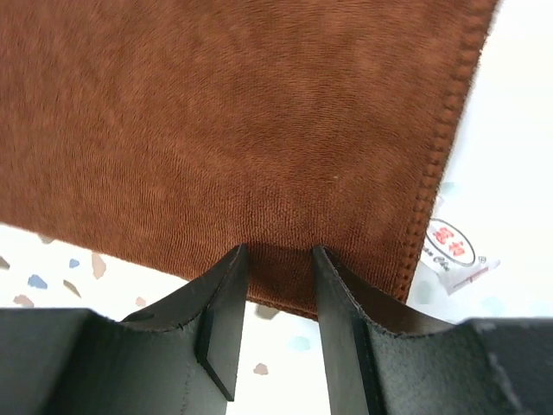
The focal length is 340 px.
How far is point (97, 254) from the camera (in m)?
0.199
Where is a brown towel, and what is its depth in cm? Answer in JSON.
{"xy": [175, 131], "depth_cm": 14.0}
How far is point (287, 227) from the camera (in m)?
0.138
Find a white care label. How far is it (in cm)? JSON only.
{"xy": [450, 254], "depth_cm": 13.9}
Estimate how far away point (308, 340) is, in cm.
17.4
